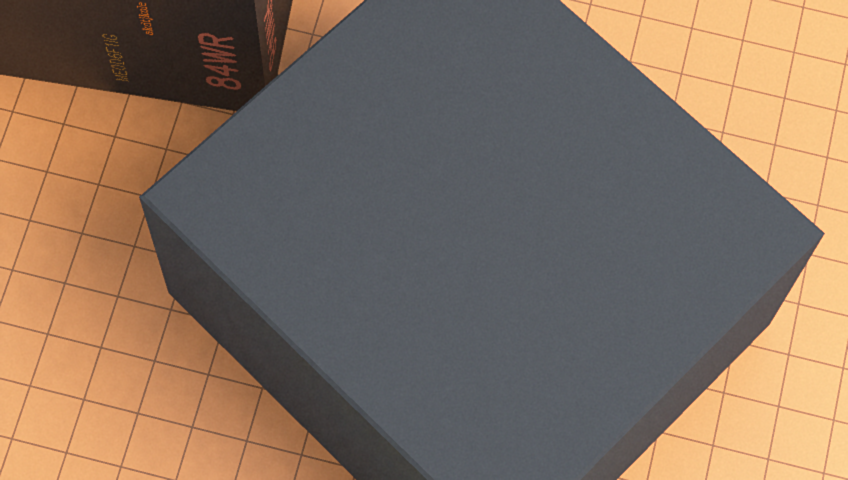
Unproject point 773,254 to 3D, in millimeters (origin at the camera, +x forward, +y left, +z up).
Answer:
(371, -67, -3)

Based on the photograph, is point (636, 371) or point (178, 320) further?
point (178, 320)

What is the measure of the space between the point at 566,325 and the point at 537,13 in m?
0.07

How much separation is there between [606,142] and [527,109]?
0.02m

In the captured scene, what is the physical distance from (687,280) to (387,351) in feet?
0.19

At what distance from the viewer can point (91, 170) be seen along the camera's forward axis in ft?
1.43

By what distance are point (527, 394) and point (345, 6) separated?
130mm

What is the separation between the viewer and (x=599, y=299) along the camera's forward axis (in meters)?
0.37

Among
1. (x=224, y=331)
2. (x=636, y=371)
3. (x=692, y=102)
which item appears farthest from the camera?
(x=692, y=102)

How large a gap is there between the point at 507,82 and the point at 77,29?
9.7 cm

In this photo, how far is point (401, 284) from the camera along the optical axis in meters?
0.37

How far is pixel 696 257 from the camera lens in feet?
1.22

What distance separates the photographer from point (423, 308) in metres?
0.36

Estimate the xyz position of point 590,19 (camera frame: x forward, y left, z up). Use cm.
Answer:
(45.3, -3.9, 5.2)

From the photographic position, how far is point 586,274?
36.9cm

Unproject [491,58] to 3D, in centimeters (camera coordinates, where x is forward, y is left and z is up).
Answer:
(38.4, -1.3, 3.6)

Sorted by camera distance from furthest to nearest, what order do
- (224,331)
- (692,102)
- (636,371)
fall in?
(692,102)
(224,331)
(636,371)

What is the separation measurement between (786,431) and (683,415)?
0.02 meters

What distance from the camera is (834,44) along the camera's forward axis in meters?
0.45

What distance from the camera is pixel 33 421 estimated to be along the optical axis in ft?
1.36

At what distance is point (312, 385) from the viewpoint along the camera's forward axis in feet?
1.23

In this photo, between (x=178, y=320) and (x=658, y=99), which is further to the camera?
(x=178, y=320)
